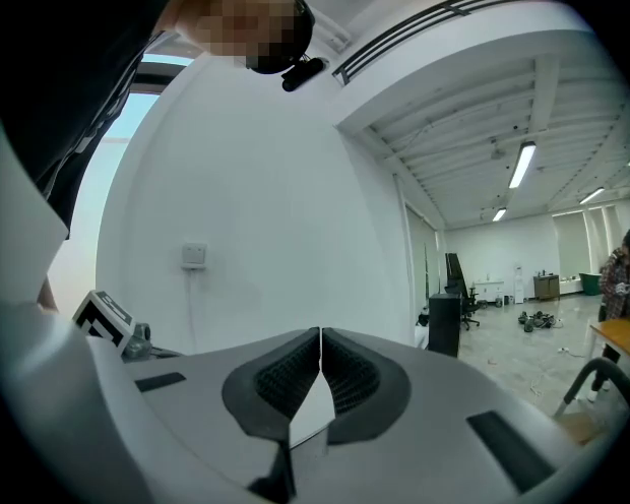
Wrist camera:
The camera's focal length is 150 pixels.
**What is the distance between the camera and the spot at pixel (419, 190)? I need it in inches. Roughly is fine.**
About 90in

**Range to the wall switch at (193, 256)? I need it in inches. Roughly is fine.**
About 18in

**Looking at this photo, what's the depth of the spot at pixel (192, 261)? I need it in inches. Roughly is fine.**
About 17in

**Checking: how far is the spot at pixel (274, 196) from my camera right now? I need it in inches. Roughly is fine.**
About 27in

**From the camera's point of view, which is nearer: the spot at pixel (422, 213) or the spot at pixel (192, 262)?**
The spot at pixel (192, 262)

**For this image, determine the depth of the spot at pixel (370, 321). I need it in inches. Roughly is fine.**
About 40in

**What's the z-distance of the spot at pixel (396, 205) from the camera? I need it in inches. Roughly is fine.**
About 65in

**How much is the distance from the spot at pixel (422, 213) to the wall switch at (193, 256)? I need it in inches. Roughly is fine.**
About 144in

